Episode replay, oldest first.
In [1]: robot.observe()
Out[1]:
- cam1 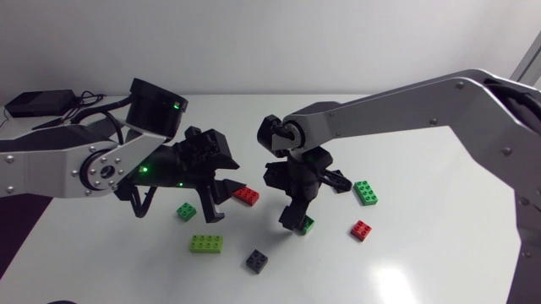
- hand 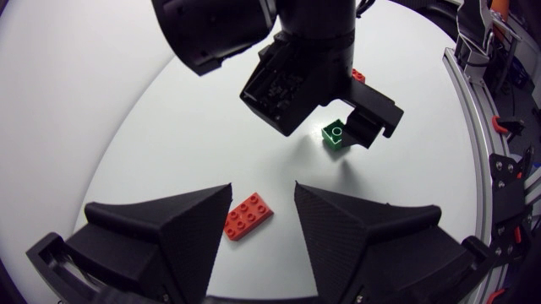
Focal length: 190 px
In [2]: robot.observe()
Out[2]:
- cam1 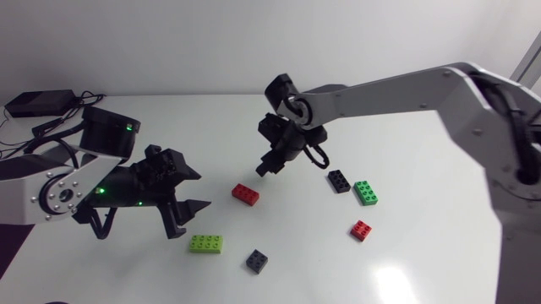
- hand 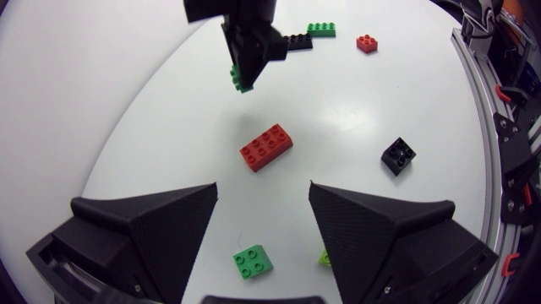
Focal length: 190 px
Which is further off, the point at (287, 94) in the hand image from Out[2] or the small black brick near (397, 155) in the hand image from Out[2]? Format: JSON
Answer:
{"answer": "point at (287, 94) in the hand image from Out[2]"}
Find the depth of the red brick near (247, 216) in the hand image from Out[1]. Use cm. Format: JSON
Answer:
{"answer_cm": 21.6}
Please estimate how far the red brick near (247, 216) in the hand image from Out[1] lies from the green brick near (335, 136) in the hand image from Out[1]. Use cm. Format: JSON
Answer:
{"answer_cm": 15.2}
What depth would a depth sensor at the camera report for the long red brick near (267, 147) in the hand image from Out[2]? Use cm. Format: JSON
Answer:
{"answer_cm": 24.3}
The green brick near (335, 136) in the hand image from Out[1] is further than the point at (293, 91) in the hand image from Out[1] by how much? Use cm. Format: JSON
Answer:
{"answer_cm": 12.1}
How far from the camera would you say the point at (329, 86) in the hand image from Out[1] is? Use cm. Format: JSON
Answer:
{"answer_cm": 14.0}
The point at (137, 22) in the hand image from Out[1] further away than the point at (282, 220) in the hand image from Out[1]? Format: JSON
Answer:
{"answer": true}
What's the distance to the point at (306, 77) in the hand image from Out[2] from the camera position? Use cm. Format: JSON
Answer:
{"answer_cm": 31.4}
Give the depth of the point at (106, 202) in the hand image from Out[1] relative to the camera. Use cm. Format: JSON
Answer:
{"answer_cm": 34.1}
